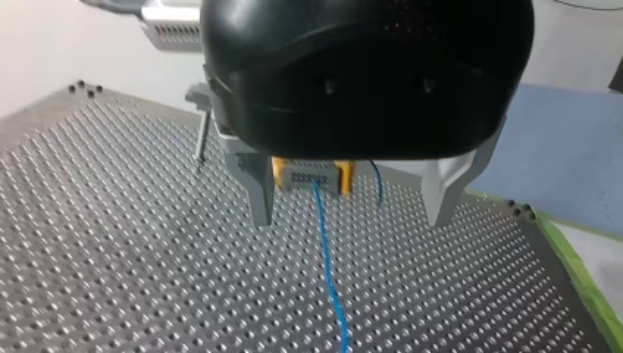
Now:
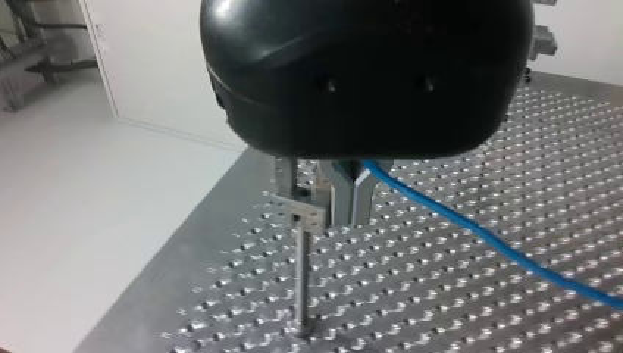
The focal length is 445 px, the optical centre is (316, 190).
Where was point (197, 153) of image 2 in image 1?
out of view
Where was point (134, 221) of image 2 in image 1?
out of view
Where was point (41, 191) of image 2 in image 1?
out of view
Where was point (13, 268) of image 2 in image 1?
out of view
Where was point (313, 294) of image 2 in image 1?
out of view
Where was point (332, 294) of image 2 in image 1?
out of view
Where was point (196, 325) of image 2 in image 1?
out of view
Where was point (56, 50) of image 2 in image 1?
out of view
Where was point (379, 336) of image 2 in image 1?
out of view
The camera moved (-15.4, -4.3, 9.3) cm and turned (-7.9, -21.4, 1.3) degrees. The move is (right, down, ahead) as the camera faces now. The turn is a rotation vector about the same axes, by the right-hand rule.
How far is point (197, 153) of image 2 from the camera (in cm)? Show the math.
Match in image 1: out of view, so can't triangulate
Estimated depth ≈ 161.5 cm
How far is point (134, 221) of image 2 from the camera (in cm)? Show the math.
Match in image 1: out of view, so can't triangulate
Estimated depth ≈ 136.2 cm
